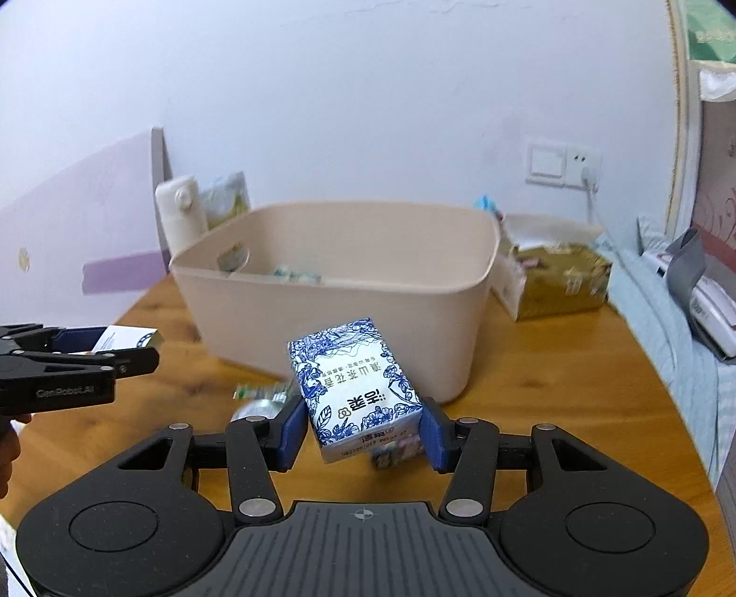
please estimate depth for pixel (572, 227)
35.4 centimetres.

Give the 3D distance separating pixel (360, 329) and pixel (329, 190).
59.6 centimetres.

What is the distance between the camera and pixel (285, 333)?
26.3 centimetres.

Estimate the true distance between pixel (218, 119) and pixel (270, 150).
14.3 centimetres.

If you measured straight from pixel (562, 410) to pixel (572, 227) with a ruler, what would you get?
21.7 centimetres.

is pixel (360, 329) more distant from the lens than pixel (218, 119)
No.

Looking at this photo, is pixel (562, 410) or pixel (270, 150) farther from where the picture was taken?
Pixel (270, 150).

